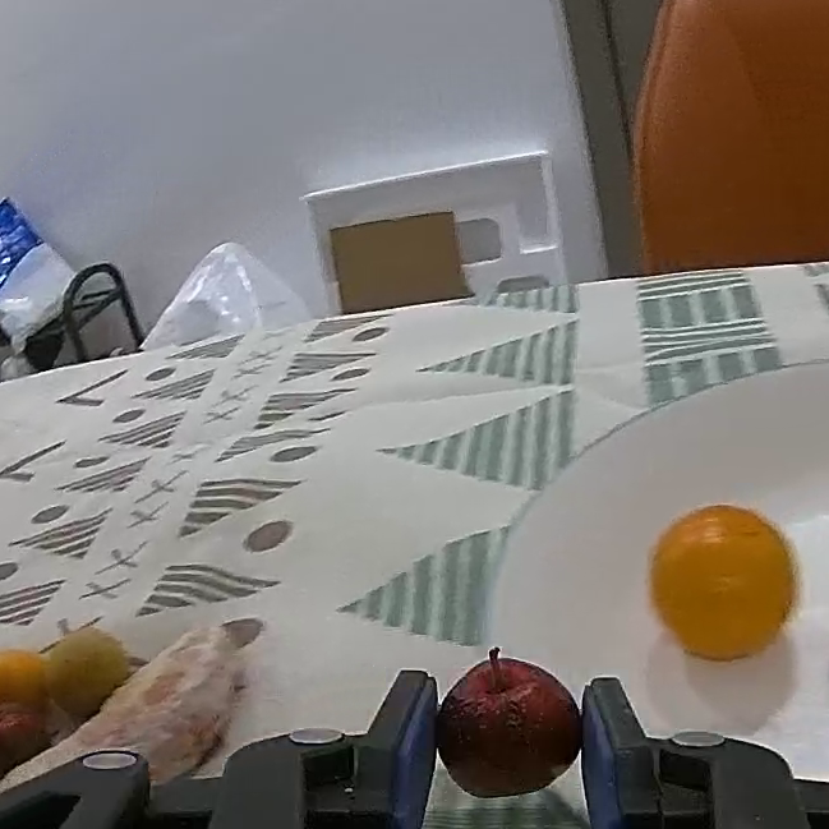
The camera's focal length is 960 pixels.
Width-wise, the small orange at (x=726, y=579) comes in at 0.04 metres.
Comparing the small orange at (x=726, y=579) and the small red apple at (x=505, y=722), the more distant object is the small orange.
